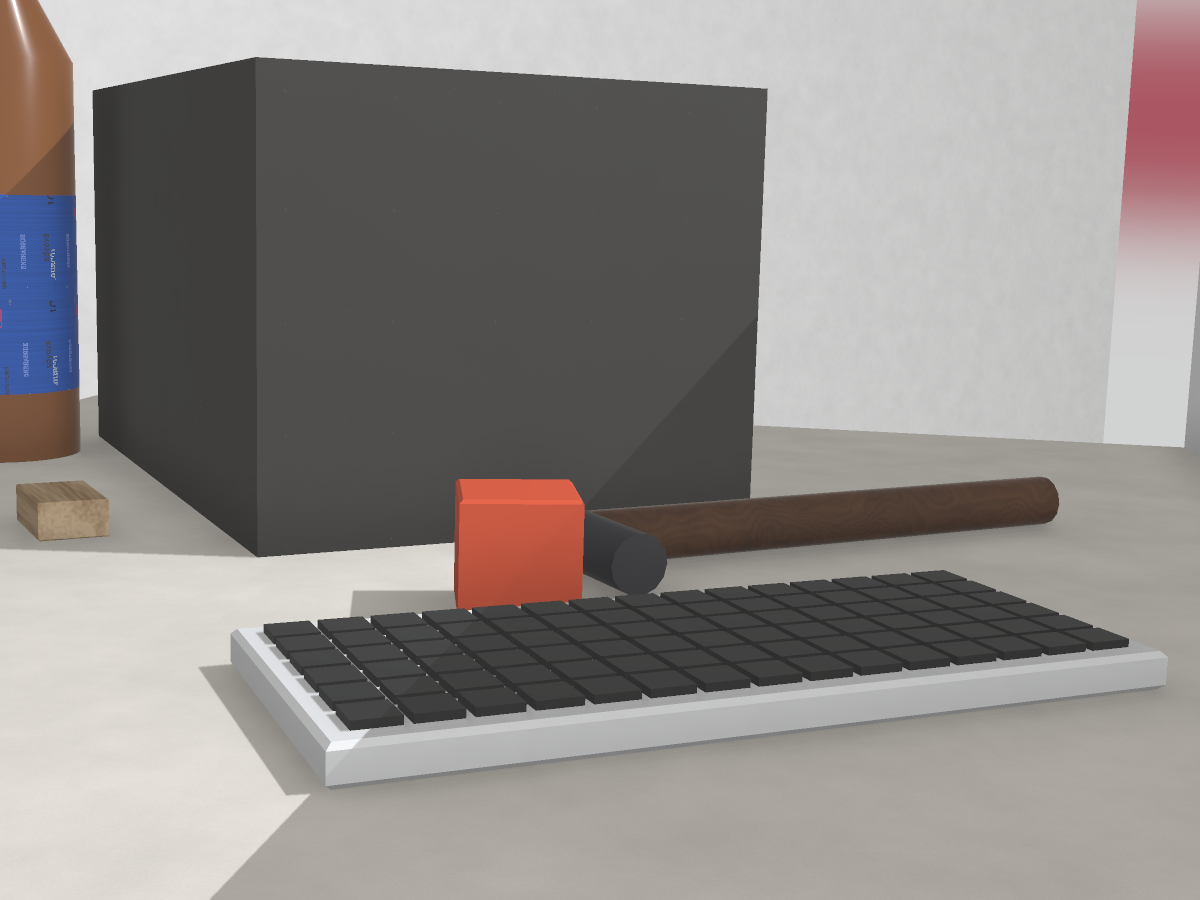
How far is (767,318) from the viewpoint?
4.917 metres

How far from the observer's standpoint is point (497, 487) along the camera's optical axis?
0.671 m

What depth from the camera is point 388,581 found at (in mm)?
713

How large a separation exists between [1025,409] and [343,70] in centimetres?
515.8

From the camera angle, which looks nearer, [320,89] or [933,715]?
[933,715]

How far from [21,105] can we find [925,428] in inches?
182.70

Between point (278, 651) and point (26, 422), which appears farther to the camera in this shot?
point (26, 422)

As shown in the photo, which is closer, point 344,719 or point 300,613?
point 344,719

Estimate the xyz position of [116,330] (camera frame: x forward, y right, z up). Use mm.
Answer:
(1017, -295, 73)

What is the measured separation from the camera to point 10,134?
3.113 ft

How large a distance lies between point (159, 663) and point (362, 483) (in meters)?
0.199

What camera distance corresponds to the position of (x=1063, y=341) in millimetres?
5718

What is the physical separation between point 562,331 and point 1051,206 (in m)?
5.075

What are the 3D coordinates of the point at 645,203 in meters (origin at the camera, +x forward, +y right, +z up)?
(0.813, 0.022, 0.120)

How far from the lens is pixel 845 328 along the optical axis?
5.108m

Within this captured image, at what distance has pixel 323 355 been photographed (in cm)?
75.1

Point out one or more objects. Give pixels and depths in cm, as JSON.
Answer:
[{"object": "cube", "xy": [517, 542], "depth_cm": 64.8}, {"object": "keyboard", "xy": [665, 671], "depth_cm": 53.2}]

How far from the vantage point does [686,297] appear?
83.1cm
